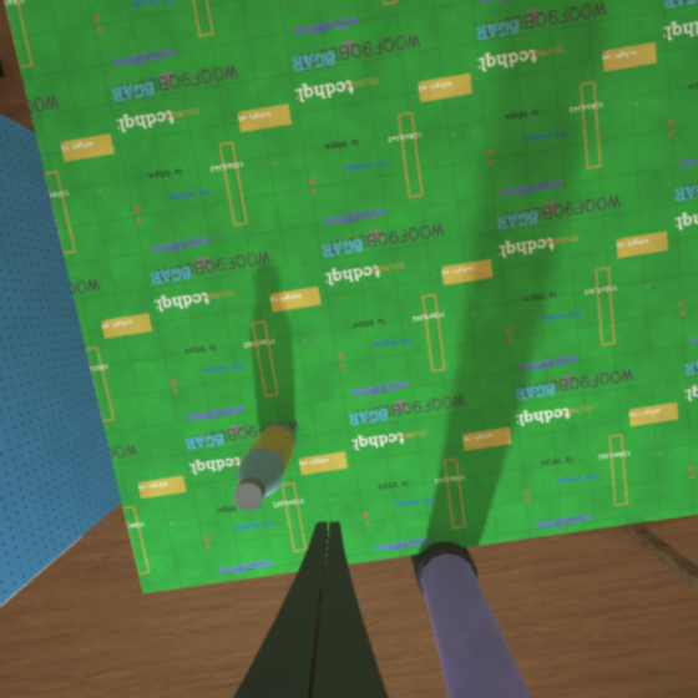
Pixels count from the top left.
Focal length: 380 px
(1) Compute the depth of the bottle seen at (264, 465) in camera coordinates. Roughly is fine.
Solution: Approximately 421 mm
(2) Which is farther away in this picture, the spot at (581, 109) or the spot at (105, 562)?
Solution: The spot at (105, 562)
(3) Is it the case that the spot at (129, 641) lies farther from the camera than the spot at (274, 173)? Return a boolean.
Solution: True
